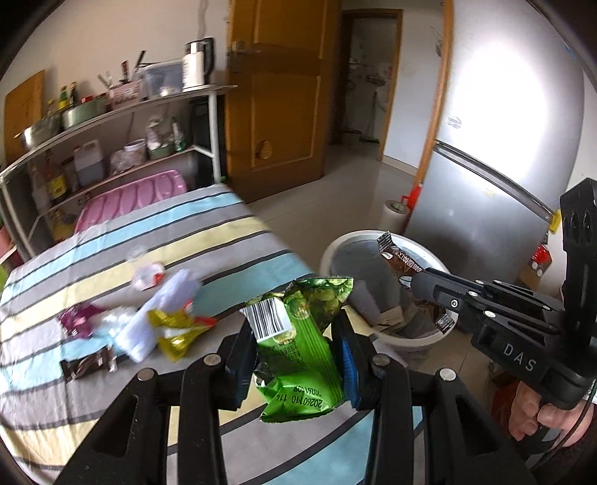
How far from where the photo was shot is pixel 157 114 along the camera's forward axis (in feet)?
2.61

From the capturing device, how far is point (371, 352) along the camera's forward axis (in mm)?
82

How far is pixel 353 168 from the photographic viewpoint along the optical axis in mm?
2060

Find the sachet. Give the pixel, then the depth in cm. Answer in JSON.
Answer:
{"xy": [397, 261], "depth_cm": 16.2}

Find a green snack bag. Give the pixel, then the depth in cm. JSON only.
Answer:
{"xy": [299, 336], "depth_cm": 9.0}

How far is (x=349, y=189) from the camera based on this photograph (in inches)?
65.72

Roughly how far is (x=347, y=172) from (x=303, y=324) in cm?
206.0

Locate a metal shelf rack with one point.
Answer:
(112, 116)

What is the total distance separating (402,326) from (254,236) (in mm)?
351

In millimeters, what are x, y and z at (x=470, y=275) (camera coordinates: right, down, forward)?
(627, 69, 645)

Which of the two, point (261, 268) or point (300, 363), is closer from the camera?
point (300, 363)

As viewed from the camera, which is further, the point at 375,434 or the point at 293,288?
the point at 293,288

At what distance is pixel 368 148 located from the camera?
2.83 m

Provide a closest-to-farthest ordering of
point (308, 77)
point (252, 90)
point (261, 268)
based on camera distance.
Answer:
point (261, 268) < point (252, 90) < point (308, 77)

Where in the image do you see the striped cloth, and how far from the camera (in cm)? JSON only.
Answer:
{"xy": [224, 231], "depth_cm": 32.5}

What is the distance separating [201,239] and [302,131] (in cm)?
131.9

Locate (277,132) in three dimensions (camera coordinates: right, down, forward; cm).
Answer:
(-10.7, -73.9, 122.1)

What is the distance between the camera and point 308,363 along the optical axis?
3.47 inches

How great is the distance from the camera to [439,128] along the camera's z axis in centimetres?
53.8

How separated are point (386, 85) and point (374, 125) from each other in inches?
29.50

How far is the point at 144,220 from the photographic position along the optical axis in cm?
33.9

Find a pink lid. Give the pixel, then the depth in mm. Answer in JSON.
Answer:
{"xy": [131, 198], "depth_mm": 781}

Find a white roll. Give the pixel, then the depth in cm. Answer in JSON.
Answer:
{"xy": [392, 216], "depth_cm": 95.6}
